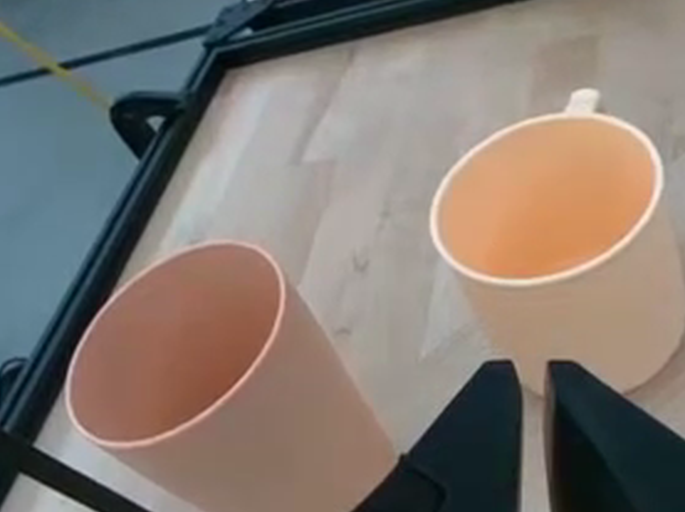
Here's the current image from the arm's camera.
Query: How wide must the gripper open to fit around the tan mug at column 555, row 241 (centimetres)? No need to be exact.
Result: 7 centimeters
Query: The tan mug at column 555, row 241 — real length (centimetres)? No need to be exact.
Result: 11 centimeters
